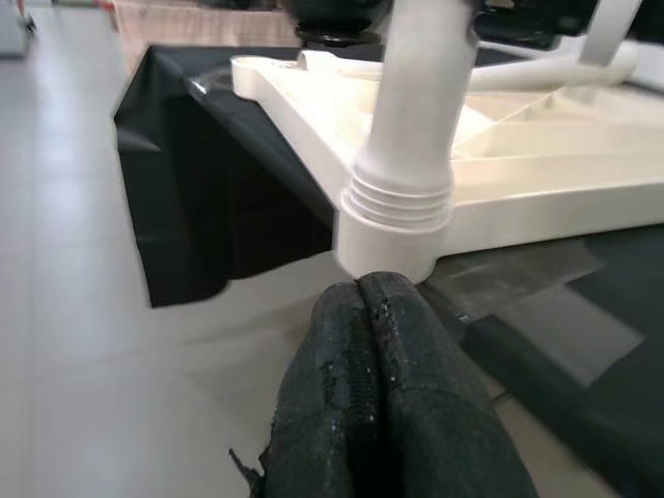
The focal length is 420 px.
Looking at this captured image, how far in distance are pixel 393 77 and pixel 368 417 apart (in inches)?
6.63

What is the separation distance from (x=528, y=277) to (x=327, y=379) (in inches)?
9.21

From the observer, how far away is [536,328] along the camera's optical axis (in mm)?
227

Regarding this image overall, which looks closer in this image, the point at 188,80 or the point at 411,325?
the point at 411,325

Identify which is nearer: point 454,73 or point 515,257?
point 454,73

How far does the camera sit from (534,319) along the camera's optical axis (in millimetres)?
232

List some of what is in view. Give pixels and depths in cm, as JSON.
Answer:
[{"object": "socket", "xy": [399, 223], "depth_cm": 22.0}]

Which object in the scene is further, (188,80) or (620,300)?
(188,80)

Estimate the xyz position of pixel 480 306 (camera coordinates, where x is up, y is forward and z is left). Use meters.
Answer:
(-0.032, 0.234, -0.080)

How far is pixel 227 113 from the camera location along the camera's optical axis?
0.451m

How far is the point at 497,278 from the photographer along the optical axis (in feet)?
0.844

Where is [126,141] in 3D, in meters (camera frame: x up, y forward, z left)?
(0.171, 0.671, 0.333)

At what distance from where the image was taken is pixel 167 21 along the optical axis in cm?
112.4

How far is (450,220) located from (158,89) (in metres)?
0.568

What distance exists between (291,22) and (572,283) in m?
1.022

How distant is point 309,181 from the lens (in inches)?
13.14

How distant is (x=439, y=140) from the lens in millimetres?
202

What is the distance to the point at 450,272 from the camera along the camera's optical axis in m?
0.255
